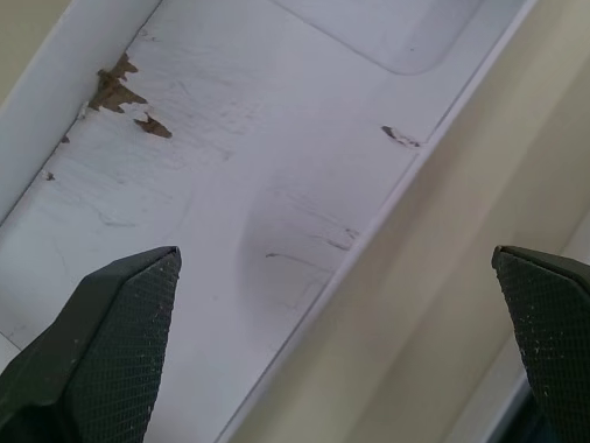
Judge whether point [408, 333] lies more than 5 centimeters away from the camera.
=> Yes
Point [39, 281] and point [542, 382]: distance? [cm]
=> 14.1 centimeters
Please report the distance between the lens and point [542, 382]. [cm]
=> 8.2 centimeters
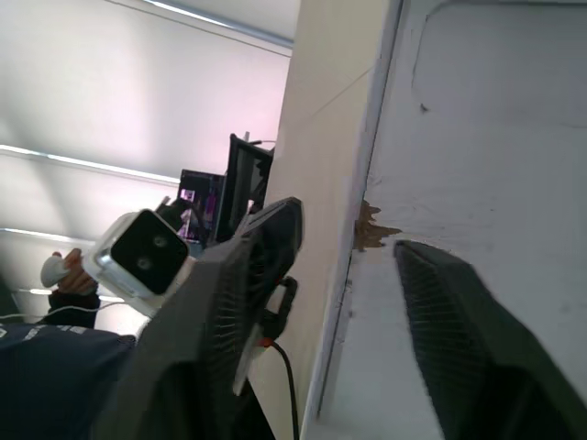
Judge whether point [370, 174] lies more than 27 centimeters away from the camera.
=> No
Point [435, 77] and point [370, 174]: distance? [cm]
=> 4.8 centimeters
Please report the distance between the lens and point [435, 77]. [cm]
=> 14.8 centimeters
